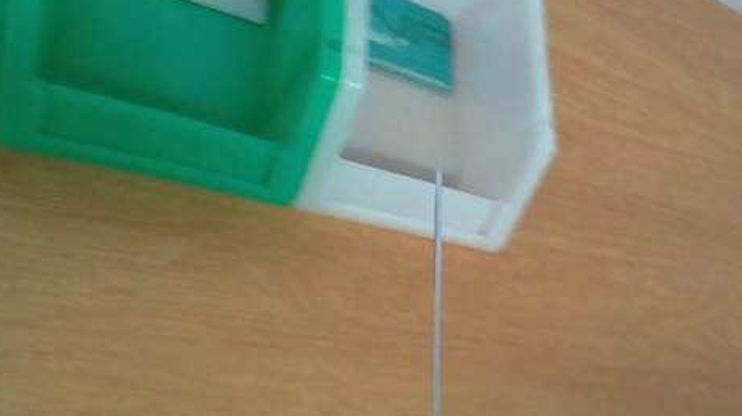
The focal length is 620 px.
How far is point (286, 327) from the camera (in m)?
0.30
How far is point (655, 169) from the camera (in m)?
0.50
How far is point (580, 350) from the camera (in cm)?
40.1
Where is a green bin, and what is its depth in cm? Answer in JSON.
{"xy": [123, 73], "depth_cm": 29.5}
